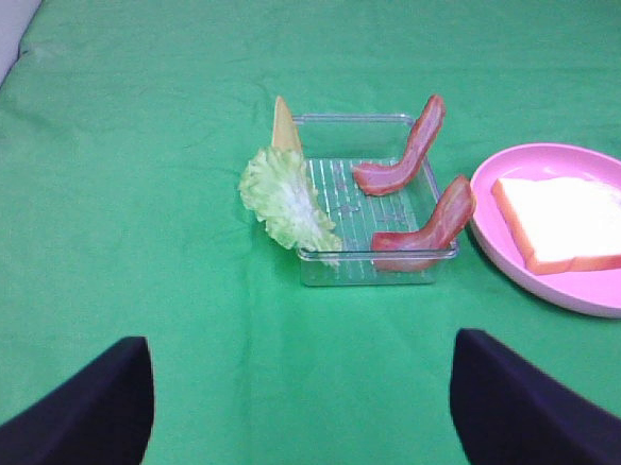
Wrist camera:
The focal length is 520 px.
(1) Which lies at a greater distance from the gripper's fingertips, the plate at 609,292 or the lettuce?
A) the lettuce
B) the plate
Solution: B)
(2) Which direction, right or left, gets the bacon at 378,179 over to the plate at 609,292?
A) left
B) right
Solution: B)
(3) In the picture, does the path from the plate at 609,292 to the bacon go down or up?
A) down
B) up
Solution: B)
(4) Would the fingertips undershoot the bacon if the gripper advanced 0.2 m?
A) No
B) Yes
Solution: B)
